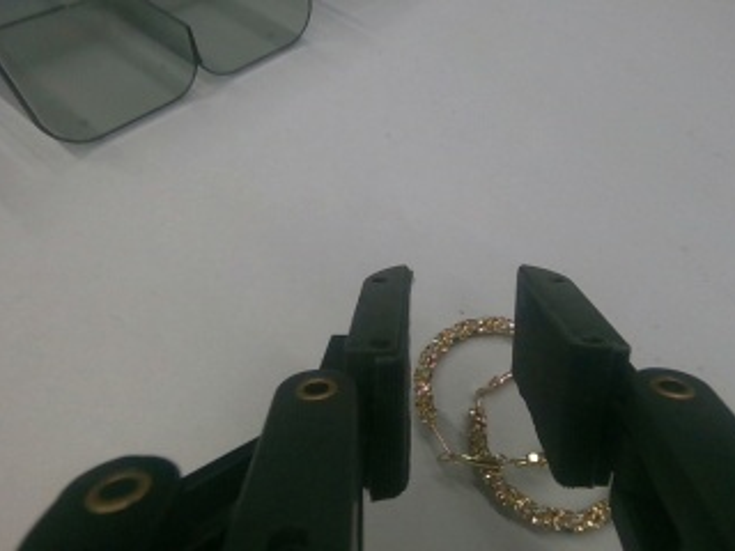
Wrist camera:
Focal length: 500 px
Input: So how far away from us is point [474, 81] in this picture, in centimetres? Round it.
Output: 22
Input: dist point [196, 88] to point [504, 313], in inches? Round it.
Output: 6
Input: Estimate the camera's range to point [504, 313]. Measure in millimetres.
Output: 148
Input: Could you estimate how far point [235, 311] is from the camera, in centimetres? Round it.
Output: 15
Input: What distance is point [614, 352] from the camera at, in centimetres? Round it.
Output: 7
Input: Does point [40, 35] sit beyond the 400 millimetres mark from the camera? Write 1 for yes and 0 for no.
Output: 0
